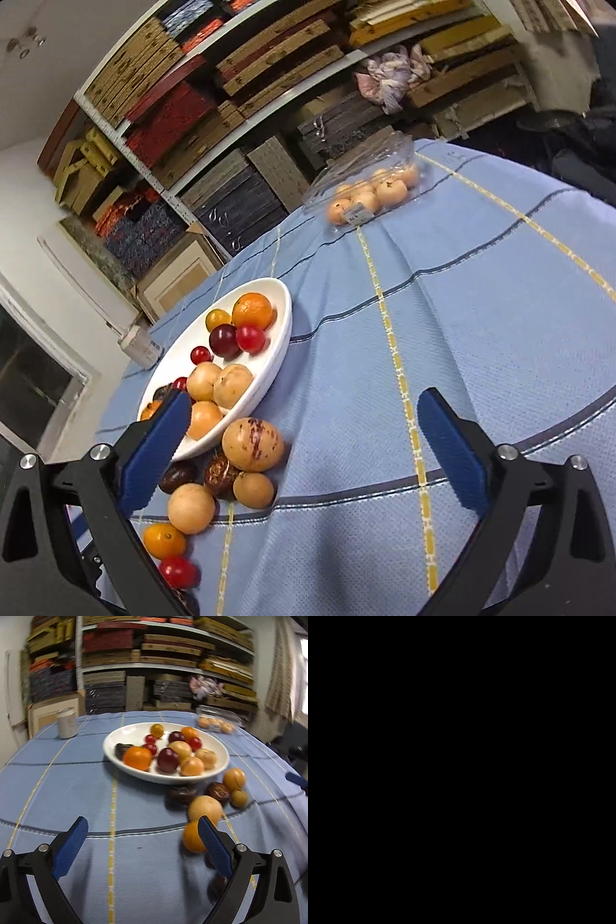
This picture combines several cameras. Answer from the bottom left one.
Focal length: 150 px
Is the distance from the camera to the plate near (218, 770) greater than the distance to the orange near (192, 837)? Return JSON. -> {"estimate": true}
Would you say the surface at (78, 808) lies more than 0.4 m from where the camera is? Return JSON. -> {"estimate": false}
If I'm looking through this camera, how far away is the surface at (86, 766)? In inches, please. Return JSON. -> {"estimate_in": 10.7}
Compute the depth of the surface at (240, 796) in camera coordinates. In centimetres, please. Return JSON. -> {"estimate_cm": 19.6}
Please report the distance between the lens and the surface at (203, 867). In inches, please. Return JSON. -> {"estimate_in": 5.1}
